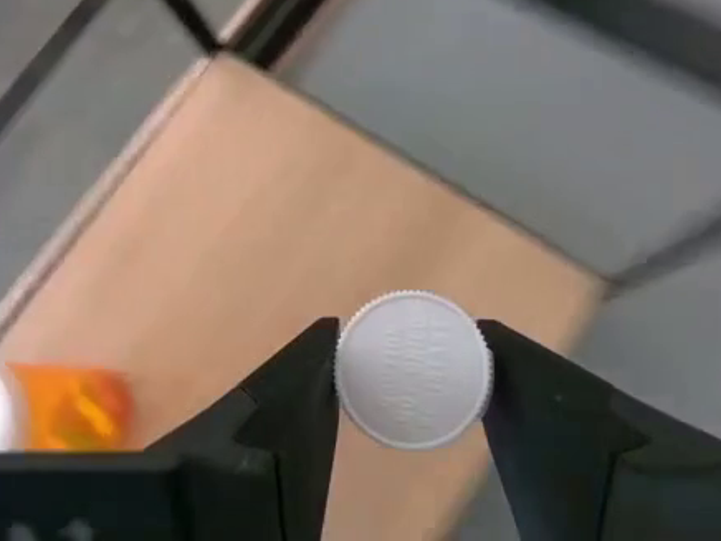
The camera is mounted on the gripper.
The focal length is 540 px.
Prompt: Subtracting the camera distance of the orange bottle near x=58, y=406 from that of the white-capped pink bottle near x=412, y=366, is the result positive or negative?
Response: negative

Prompt: Could the gripper sweep through the whole right half of the photo and hit the orange bottle near x=58, y=406?
Response: no

Prompt: Seen from the reverse side of a transparent slide of this photo, which side of the white-capped pink bottle near x=412, y=366 is the orange bottle near x=58, y=406 on: right or left?
Response: right

